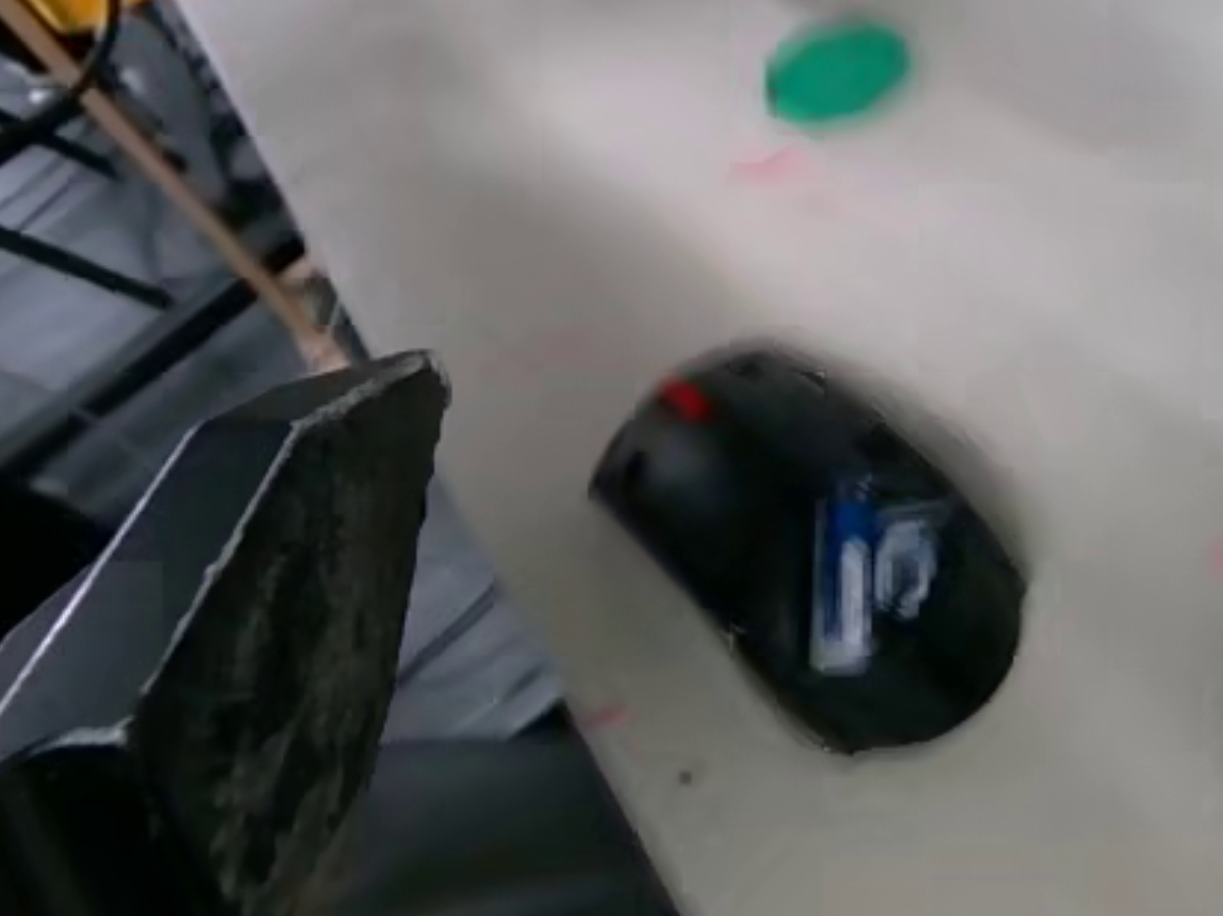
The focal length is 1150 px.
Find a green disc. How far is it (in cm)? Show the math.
Location: (837, 69)
Opposite edges: (766, 90), (909, 51)
Size in the image = sqrt((909 - 766)^2 + (90 - 51)^2) = 148 px
Real size ≈ 4.4 cm
Depth = focal length * real size / size in the image = 1150 * 4.4 / 148 = 34.2 cm
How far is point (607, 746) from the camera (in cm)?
24.4
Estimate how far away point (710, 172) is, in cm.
33.8
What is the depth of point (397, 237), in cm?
38.1
